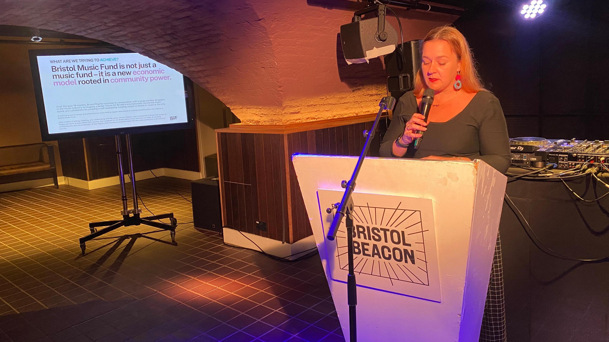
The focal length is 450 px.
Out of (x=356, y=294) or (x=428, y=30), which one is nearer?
(x=356, y=294)

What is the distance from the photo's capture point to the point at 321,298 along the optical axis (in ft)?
10.4

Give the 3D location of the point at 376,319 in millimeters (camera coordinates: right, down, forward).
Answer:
(237, 487, 1488)

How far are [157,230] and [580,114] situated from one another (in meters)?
4.68

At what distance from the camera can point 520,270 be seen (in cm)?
220

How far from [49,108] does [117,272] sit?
5.53 ft

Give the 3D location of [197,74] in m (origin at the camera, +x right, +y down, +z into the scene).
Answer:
(-1.00, -0.90, 4.21)

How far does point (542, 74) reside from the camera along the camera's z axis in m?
4.90

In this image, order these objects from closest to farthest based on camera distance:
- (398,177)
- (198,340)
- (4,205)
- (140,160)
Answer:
(398,177)
(198,340)
(4,205)
(140,160)

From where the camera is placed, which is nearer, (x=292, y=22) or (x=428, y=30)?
(x=292, y=22)

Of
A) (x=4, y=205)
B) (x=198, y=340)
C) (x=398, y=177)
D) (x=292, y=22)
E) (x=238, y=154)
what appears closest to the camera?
(x=398, y=177)

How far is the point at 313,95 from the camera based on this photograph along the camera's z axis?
13.8 ft

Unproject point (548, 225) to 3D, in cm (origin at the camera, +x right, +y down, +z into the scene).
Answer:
(113, 25, 209)

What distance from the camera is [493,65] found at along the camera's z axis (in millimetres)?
5246

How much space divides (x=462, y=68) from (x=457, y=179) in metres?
0.72

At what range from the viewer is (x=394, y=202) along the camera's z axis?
1270 mm

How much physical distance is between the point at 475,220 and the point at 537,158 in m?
1.28

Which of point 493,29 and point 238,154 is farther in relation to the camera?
point 493,29

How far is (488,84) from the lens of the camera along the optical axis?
17.2 feet

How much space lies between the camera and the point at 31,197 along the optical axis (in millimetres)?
7188

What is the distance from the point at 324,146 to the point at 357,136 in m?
0.52

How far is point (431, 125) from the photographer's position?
5.64 ft

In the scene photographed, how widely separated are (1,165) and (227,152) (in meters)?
5.68
